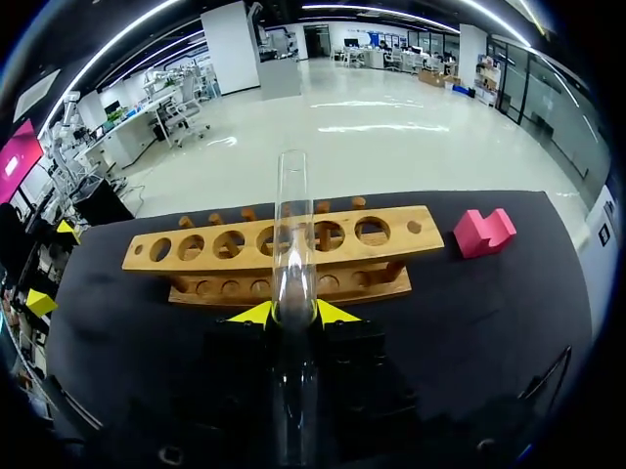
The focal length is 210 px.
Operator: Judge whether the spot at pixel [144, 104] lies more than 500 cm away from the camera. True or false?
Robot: false
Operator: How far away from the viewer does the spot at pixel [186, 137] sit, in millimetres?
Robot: 2478 mm
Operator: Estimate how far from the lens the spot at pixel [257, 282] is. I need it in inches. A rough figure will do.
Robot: 7 in
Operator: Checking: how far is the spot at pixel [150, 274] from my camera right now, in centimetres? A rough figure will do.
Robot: 12 cm
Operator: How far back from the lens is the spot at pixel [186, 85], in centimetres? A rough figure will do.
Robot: 208 cm
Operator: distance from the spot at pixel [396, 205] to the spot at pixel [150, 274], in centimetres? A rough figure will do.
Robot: 27 cm
